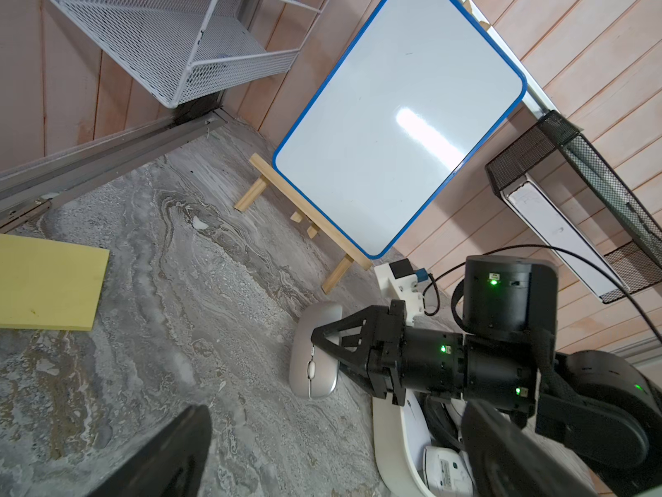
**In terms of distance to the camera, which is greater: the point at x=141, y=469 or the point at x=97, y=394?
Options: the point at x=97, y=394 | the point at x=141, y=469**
the point at x=97, y=394

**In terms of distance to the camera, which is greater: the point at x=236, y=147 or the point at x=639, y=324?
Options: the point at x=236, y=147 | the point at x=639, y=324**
the point at x=639, y=324

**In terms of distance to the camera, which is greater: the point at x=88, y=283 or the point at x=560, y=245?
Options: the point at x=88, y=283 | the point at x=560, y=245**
the point at x=560, y=245

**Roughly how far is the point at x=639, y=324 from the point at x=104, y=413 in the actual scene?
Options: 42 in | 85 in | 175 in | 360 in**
42 in

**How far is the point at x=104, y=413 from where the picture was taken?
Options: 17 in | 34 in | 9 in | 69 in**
9 in

